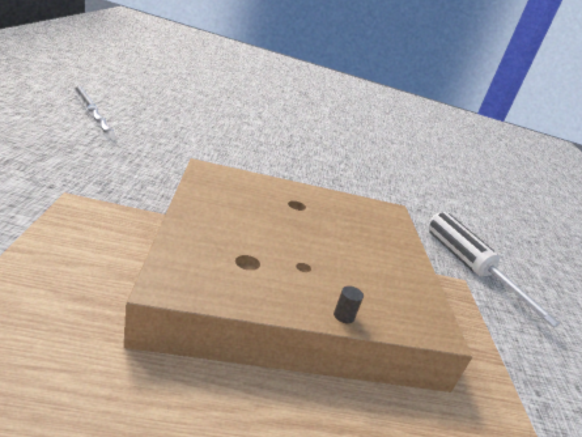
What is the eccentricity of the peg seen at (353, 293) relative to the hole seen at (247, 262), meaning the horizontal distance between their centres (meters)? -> 0.066m
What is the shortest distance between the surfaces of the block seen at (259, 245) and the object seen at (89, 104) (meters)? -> 0.104m
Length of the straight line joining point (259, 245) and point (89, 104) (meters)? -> 0.292m
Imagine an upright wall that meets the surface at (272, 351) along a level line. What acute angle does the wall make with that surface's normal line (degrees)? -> 90°
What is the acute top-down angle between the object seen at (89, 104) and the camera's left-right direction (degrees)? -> 57°
